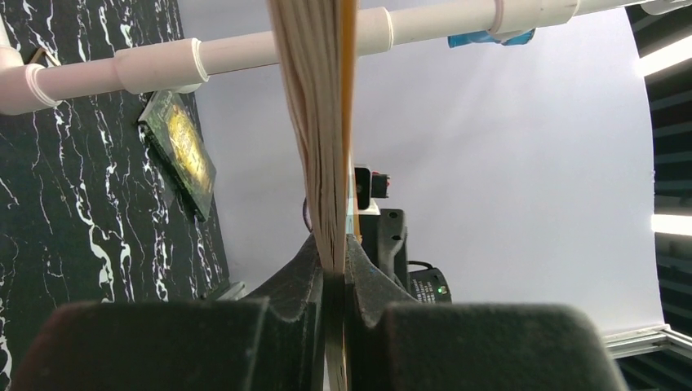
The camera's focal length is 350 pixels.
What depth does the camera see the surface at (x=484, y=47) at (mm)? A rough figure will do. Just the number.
806
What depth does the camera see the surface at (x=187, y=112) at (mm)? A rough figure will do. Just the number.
691
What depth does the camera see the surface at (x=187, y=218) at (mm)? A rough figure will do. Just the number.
596
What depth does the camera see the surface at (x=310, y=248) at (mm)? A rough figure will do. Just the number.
120
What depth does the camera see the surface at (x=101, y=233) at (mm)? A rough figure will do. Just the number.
381
